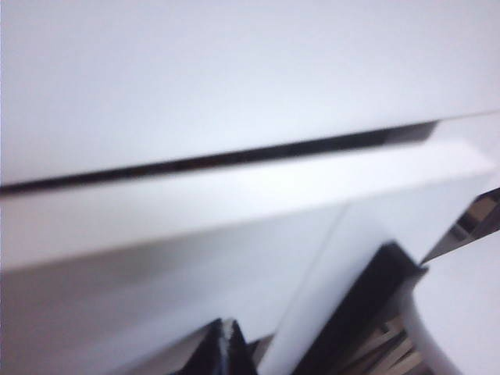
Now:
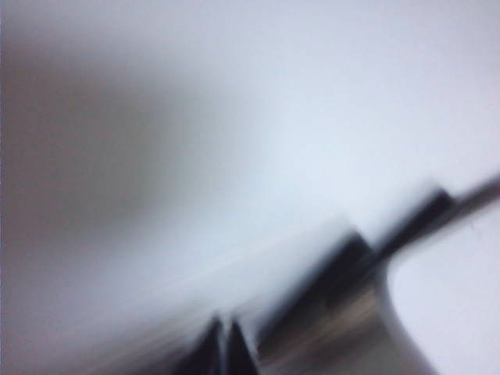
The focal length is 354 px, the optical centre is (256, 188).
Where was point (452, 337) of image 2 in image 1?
[473, 337]
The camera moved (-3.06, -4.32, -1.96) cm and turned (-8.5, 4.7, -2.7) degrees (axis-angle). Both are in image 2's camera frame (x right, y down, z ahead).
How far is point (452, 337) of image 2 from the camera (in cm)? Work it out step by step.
In image 1: (473, 337)
Lens distortion: small
Corrected for the turn = (473, 337) rotated by (8.5, -4.7, 2.7) degrees = (420, 282)
Shift in y = 282 − 337 = -55 px
Pixels from centre = 282 − 188 = 94 px
Depth = (focal length × move down − pixels from centre × move ahead) / shift = (354 × (-4.32) − 94 × (-1.96)) / (-55) = (-1529.28 − (-184.24)) / (-55) = -1345.04 / (-55) = 24.5 cm
